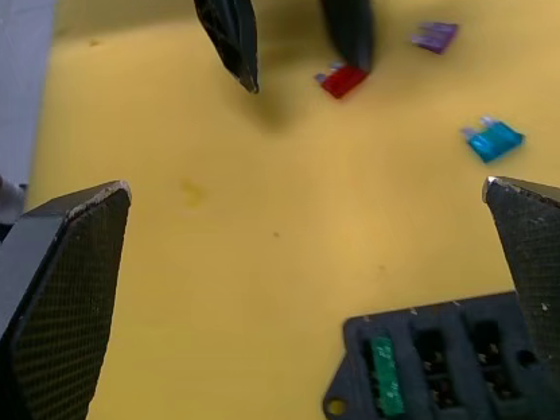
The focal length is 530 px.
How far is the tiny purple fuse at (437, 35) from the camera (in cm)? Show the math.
True size ≈ 1.6 cm
Edge pixels: (420, 28), (451, 41)
Apparent size = √((451 − 420)² + (41 − 28)²) = 34 px
Distance = focal length × true size ÷ apparent size = 530 × 1.6 ÷ 34 = 24.9 cm
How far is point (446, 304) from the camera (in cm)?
15.4
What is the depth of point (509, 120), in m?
0.211
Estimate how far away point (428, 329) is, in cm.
15.1
